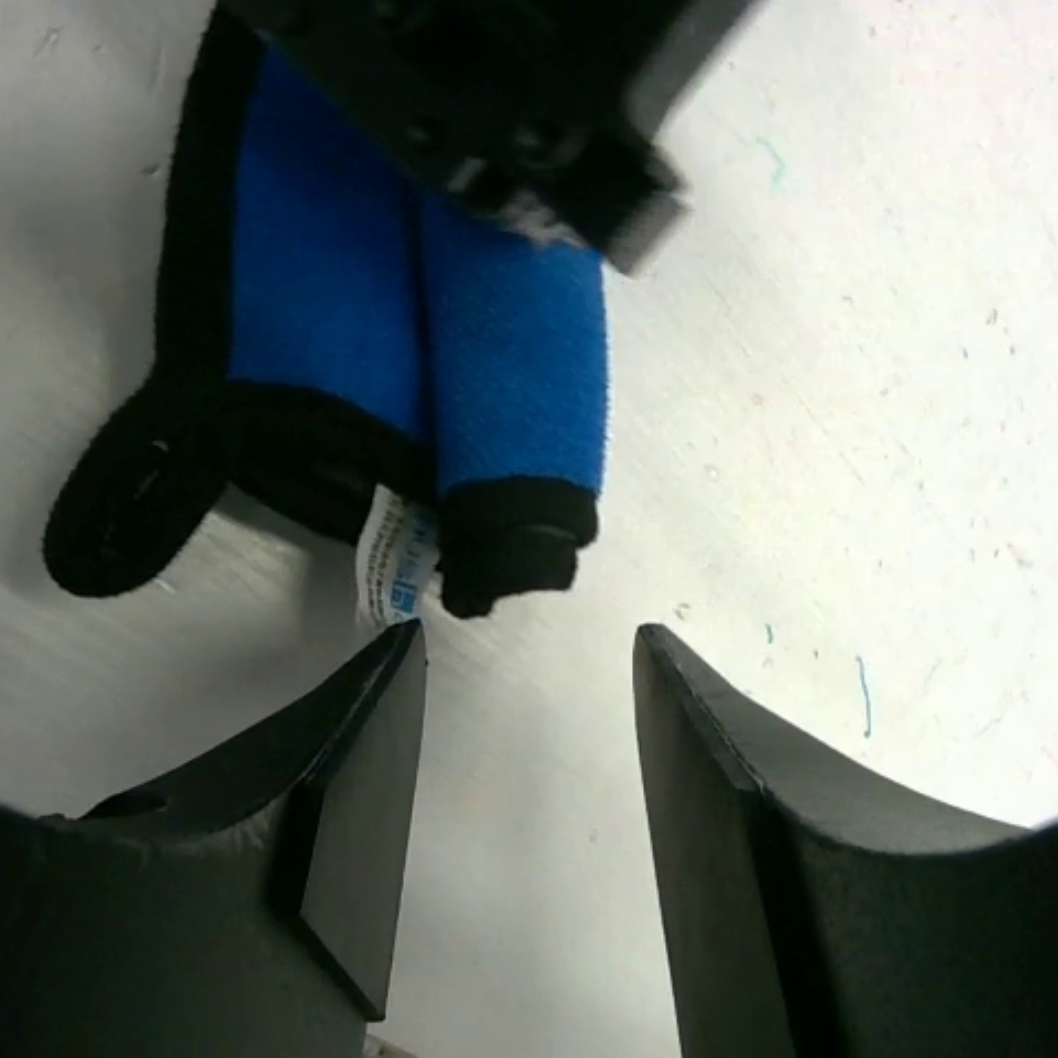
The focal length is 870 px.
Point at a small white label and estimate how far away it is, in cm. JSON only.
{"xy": [397, 549], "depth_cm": 15.9}
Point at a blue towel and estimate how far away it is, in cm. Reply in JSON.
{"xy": [358, 340], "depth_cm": 14.5}
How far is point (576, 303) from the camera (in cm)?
15.8
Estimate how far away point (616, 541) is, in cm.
20.4
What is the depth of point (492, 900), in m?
0.188
